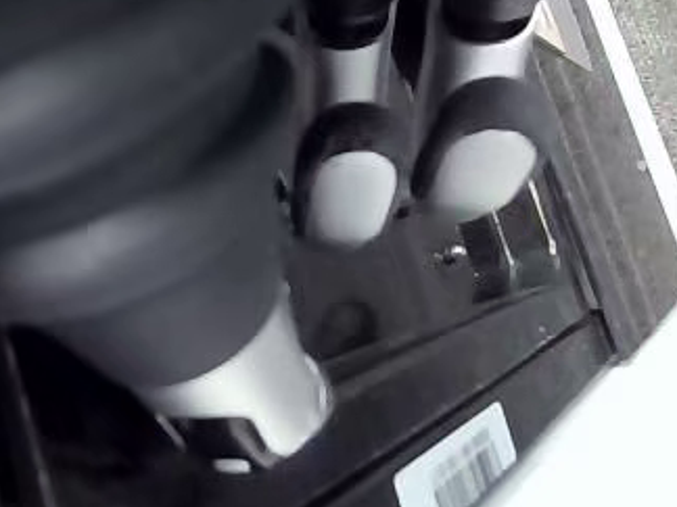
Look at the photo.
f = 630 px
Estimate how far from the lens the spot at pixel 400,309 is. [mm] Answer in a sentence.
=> Looking through the camera, the spot at pixel 400,309 is about 185mm away.
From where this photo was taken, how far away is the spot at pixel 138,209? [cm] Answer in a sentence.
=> The spot at pixel 138,209 is at a depth of 5.6cm.
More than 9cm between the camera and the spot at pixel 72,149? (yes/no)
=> No
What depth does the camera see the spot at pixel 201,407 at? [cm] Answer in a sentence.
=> In camera coordinates, the spot at pixel 201,407 has a depth of 7.6cm.
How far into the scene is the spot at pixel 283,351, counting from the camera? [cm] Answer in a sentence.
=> From where the picture was taken, the spot at pixel 283,351 is about 8.5cm away.
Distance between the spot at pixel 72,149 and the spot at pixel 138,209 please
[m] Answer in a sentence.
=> From the spot at pixel 72,149 to the spot at pixel 138,209 it is 0.009m.
